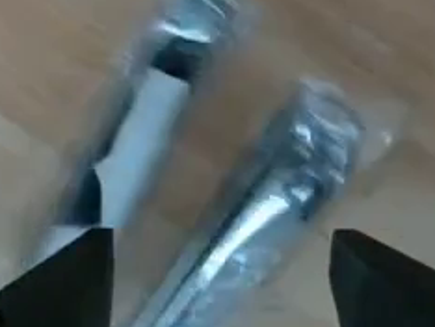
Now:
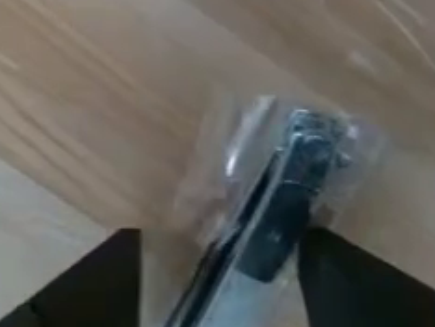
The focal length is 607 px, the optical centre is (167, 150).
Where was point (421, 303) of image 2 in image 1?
on the gripper
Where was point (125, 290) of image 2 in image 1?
on the gripper
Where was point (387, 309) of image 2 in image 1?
on the gripper
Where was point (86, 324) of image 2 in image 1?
on the gripper
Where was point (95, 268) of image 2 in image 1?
on the gripper
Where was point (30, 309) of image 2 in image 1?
on the gripper
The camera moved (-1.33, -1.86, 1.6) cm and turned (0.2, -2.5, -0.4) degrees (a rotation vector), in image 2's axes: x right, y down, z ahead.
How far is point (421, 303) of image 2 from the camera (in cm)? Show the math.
Match in image 1: it moves with the camera, so can't triangulate
Depth ≈ 7.5 cm
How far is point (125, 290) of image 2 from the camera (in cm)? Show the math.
Match in image 1: it moves with the camera, so can't triangulate
Depth ≈ 8.5 cm
